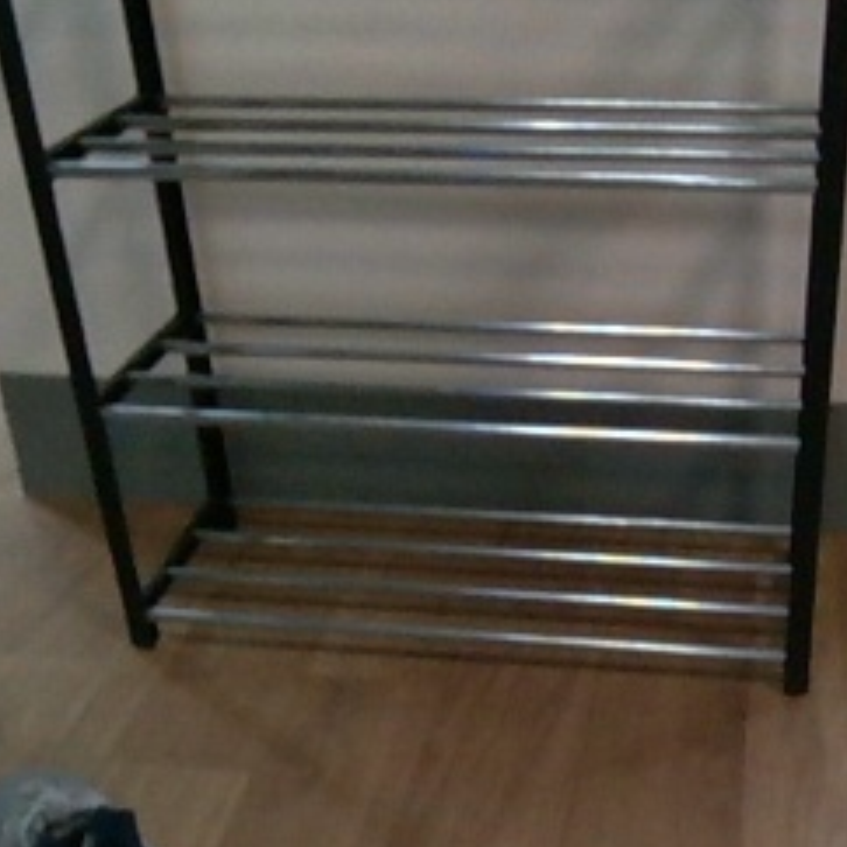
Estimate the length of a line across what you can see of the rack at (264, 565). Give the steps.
Actual size ≈ 50.7 cm
Edge pixels: (36, 231), (841, 231)
Apparent size = 841 - 36 = 805 px
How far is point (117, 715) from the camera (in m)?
0.961
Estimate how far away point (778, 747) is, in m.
0.935
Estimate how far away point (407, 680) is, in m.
0.995
